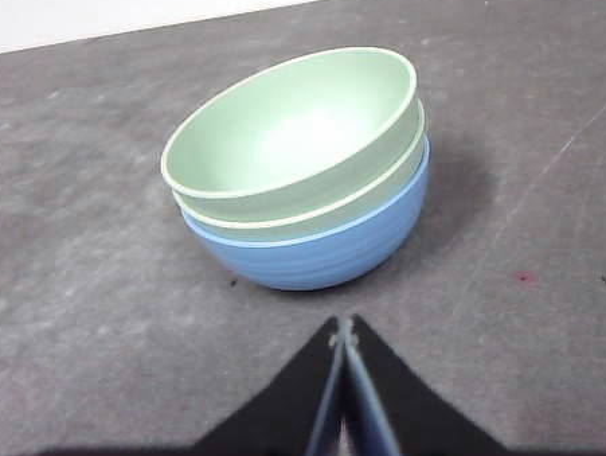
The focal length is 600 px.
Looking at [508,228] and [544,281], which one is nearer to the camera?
[544,281]

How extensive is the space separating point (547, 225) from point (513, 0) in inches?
13.96

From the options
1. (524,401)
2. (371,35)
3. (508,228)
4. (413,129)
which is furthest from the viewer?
(371,35)

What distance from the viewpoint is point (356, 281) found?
1.066 ft

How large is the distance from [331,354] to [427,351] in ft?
0.581

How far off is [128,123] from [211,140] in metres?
0.262

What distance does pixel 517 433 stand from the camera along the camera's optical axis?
0.760 feet

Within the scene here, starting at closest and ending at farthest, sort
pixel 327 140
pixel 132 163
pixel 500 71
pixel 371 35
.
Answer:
pixel 327 140 < pixel 500 71 < pixel 132 163 < pixel 371 35

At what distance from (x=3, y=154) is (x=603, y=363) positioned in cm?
55.4

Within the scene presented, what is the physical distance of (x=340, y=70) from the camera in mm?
349

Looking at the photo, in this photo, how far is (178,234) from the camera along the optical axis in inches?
16.11

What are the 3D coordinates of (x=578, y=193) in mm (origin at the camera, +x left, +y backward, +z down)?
(-155, -332, -20)

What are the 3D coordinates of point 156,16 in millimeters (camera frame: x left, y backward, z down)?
(193, -814, -280)

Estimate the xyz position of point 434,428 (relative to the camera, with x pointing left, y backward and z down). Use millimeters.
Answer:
(-18, -84, 28)

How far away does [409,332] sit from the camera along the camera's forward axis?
0.941ft

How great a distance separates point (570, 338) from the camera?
25.9 centimetres

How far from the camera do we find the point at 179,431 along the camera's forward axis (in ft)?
0.914

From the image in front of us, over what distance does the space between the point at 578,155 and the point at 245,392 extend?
0.240 m

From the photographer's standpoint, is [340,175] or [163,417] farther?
[163,417]

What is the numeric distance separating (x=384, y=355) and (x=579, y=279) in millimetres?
210

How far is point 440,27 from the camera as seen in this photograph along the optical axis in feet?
1.908

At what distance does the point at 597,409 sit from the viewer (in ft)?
0.756

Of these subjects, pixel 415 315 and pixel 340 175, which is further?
pixel 415 315
